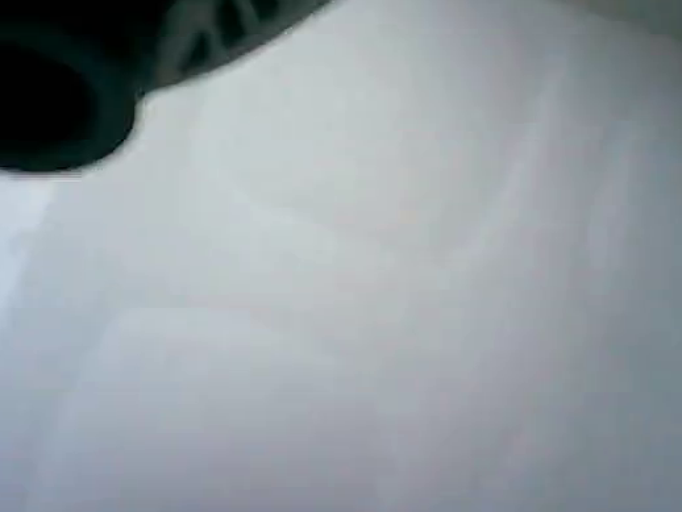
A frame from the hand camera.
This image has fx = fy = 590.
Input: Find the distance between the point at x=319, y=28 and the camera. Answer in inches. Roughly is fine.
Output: 9 in
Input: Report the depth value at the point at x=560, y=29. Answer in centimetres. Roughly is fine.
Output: 24 cm
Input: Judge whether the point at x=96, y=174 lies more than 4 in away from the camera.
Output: yes
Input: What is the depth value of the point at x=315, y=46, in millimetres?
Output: 225 mm
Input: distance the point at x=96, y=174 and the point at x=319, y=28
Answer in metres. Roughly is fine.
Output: 0.10 m
